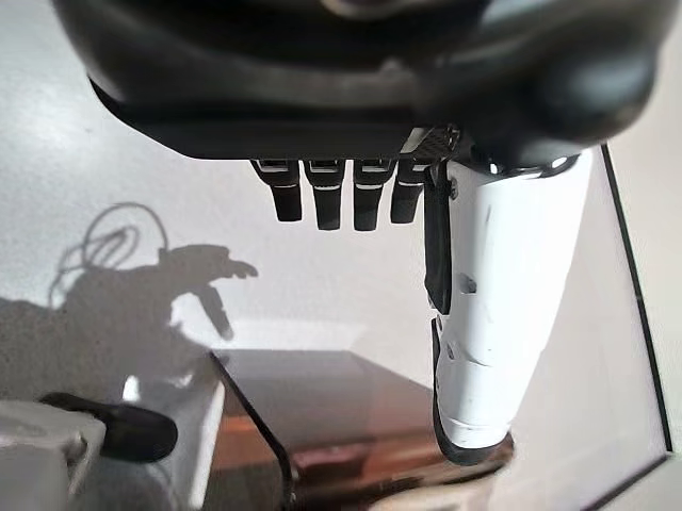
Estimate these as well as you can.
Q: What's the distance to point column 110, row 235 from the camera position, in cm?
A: Roughly 55.2 centimeters.
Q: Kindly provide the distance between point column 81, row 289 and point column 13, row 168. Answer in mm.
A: 198 millimeters or so.
